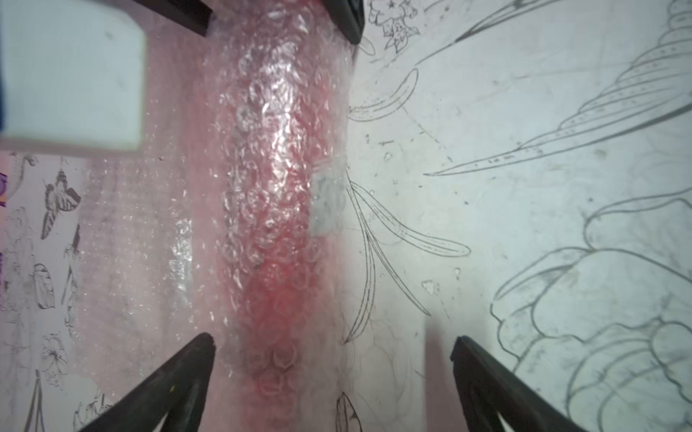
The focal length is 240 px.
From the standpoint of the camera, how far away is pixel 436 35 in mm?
122

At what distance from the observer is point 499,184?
0.110 metres

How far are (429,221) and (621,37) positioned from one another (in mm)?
99

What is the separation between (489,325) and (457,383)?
3.4cm

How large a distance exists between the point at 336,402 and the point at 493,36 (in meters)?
0.191

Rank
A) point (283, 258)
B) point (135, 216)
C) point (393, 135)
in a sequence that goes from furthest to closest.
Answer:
point (135, 216), point (393, 135), point (283, 258)

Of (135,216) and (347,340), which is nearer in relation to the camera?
(347,340)

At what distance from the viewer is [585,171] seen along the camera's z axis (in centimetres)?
9.9

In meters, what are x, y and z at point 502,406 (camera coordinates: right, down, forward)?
(0.046, 0.051, 0.067)

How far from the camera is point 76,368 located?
0.768 feet

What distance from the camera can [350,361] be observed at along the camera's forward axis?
0.133 m

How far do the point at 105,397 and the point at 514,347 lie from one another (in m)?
0.320

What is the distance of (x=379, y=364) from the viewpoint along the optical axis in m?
0.127

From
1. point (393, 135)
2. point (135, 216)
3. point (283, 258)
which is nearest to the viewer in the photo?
point (283, 258)

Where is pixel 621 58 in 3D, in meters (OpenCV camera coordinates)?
(0.112, -0.057, 0.096)

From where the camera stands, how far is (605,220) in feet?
0.315

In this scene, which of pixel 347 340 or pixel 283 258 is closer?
pixel 283 258

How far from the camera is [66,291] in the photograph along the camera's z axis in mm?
247

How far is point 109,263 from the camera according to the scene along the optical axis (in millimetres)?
220

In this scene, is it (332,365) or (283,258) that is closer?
(283,258)

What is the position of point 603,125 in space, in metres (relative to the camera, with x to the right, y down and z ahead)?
(0.107, -0.032, 0.097)

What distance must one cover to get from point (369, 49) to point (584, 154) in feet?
0.360

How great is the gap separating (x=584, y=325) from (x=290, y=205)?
126 millimetres
